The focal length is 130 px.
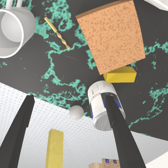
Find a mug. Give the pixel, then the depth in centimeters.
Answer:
[7,28], 22.3 centimeters

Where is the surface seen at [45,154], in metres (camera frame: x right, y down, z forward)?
(-0.772, 1.488, 2.302)

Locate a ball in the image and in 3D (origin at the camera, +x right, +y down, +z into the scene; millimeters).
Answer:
[76,112], at (-20, 79, 347)

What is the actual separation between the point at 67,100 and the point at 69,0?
0.259 metres

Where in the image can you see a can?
(98, 104)

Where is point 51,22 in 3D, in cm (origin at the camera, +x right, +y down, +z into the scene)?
(-6.4, -12.7, 23.6)

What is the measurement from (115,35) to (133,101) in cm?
25.4

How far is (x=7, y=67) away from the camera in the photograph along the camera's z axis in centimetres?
28.2

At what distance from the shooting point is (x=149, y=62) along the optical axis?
317mm

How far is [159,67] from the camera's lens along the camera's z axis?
1.083 feet

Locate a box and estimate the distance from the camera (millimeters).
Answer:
(113, 34), 212 millimeters

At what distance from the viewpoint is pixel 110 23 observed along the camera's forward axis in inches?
7.88

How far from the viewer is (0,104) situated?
1.372 metres

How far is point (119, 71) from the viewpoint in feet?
0.961

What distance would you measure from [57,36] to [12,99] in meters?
1.372

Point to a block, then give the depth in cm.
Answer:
(120, 75), 29.0 cm

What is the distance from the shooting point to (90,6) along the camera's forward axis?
22.6cm

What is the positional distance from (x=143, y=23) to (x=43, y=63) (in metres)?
0.255

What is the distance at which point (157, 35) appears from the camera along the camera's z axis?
0.893 ft
